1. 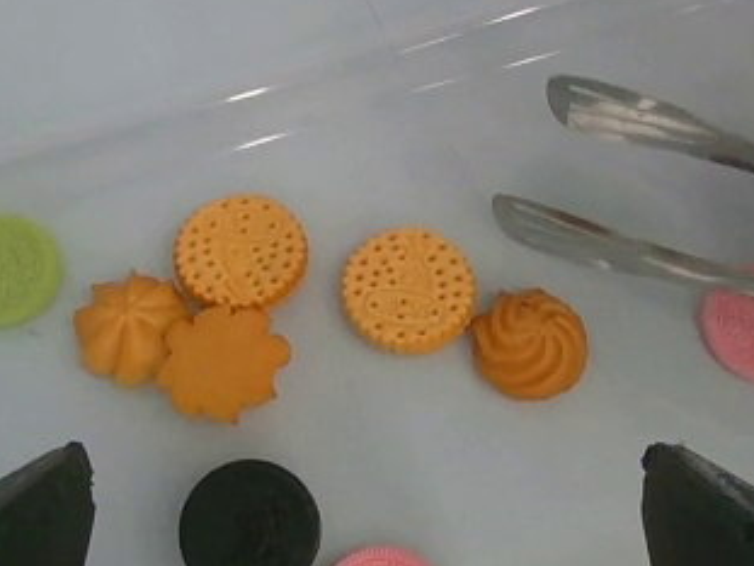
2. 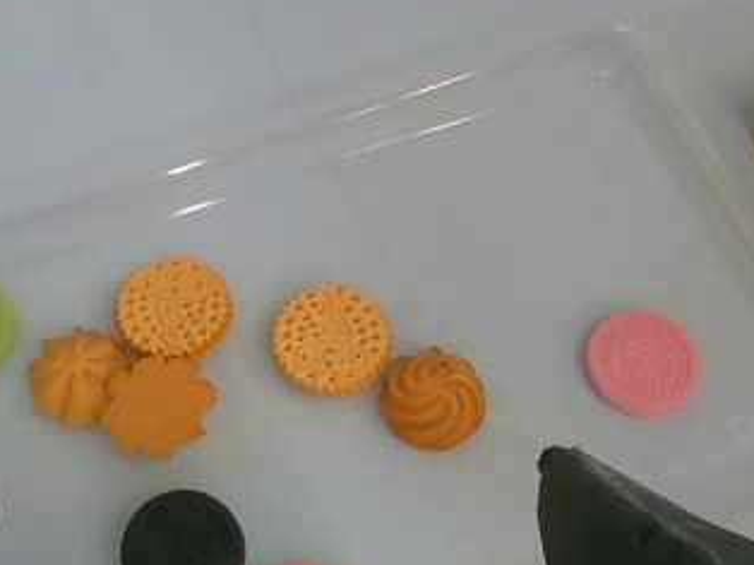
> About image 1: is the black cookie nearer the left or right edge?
left
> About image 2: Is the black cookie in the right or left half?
left
